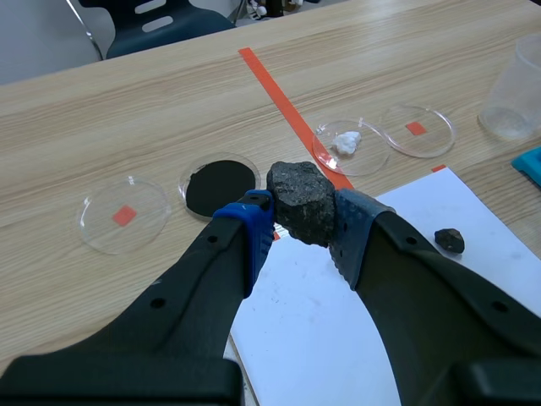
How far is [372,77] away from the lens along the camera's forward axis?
47.4 centimetres

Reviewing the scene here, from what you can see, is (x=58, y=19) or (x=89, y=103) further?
(x=58, y=19)

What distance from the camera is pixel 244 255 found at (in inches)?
4.62

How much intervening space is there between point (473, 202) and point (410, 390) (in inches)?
12.55

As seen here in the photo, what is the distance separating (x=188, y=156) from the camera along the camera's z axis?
1.275ft

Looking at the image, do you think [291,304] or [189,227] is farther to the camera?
[189,227]

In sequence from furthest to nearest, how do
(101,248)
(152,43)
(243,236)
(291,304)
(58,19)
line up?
(58,19) > (152,43) > (101,248) > (291,304) > (243,236)

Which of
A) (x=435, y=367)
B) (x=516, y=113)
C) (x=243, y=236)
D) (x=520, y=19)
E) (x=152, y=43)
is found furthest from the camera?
(x=152, y=43)

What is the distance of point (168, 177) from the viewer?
1.221 feet

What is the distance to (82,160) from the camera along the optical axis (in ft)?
1.266

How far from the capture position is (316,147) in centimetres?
39.7

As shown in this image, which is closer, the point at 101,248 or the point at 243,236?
the point at 243,236

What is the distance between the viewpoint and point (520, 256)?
318 mm

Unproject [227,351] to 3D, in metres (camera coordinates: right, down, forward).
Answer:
(-0.037, 0.116, 0.269)

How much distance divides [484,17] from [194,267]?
70.6cm

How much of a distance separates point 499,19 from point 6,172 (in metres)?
0.772

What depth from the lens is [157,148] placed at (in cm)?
39.6

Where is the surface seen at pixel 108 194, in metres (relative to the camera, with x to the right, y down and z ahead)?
(-0.179, -0.015, 0.358)

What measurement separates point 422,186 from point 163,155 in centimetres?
29.7

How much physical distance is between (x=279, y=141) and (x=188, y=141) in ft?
0.359

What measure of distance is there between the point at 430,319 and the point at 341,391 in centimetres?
20.4

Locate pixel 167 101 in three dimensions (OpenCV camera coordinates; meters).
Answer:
(-0.142, -0.144, 0.444)

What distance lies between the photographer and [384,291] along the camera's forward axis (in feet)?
0.351
